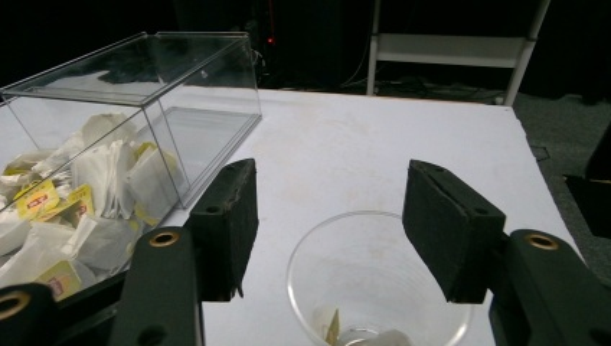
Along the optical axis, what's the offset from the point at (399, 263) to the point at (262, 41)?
68.6in

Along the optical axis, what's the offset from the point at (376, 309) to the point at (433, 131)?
6.5in

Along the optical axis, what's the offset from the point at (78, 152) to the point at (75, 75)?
2.1in

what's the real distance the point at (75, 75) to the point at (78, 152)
4.2in

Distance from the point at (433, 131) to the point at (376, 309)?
9.5in

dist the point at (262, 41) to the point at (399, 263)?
78.2in

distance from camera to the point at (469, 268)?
2.9in

